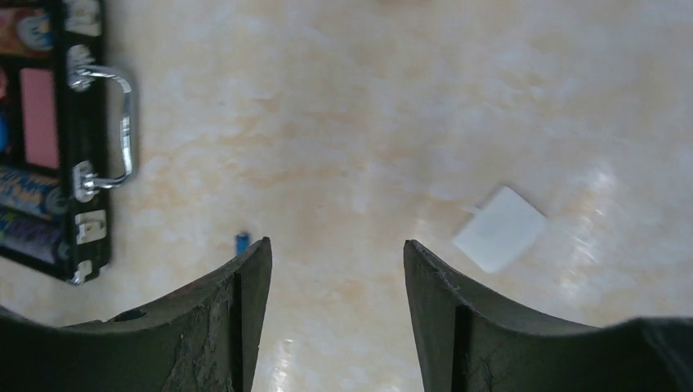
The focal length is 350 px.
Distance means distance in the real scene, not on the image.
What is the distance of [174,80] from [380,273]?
23.1 cm

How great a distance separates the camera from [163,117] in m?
0.304

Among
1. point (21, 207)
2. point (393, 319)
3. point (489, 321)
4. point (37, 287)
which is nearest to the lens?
point (489, 321)

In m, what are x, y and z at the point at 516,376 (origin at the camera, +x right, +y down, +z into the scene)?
(0.027, 0.028, 0.055)

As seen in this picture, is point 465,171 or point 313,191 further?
point 313,191

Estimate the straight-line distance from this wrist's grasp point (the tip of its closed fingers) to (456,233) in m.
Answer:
0.113

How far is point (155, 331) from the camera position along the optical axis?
0.058 metres

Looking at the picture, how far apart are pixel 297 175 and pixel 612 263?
0.687 feet

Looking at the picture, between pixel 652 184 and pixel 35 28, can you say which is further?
pixel 35 28

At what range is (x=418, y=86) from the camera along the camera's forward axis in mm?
225

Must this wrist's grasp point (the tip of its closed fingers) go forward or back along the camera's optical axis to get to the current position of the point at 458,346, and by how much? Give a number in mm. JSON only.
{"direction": "back", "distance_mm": 70}

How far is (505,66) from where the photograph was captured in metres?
0.206

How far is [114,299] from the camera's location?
0.369 meters

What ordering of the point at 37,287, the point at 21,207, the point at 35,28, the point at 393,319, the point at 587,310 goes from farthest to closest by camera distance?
the point at 37,287 > the point at 21,207 > the point at 35,28 > the point at 393,319 > the point at 587,310

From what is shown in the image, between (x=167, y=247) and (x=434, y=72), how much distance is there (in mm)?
277

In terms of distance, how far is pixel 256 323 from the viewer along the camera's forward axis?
0.399 feet

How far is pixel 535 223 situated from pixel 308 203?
0.154m

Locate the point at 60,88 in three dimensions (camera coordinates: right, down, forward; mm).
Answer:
(-234, -90, 285)

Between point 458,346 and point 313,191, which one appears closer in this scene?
point 458,346

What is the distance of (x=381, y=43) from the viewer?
0.752 ft

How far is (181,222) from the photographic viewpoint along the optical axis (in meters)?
0.317

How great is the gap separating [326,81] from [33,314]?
47.0 centimetres

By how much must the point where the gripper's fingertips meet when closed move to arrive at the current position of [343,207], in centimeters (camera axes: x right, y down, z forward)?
(0.2, -1.4, 10.8)

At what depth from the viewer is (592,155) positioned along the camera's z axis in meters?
0.198

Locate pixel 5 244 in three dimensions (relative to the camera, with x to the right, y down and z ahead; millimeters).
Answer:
(-335, 45, 343)

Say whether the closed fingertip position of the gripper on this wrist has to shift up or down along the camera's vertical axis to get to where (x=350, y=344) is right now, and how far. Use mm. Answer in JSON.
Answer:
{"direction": "down", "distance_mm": 93}
